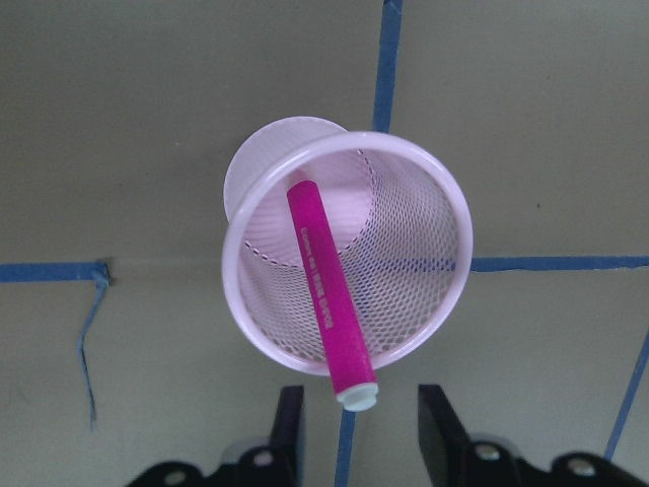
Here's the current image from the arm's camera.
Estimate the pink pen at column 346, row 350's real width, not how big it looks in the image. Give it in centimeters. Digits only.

1.5

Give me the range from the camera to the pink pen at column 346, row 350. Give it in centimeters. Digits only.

16.9

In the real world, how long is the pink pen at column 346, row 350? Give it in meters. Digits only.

0.100

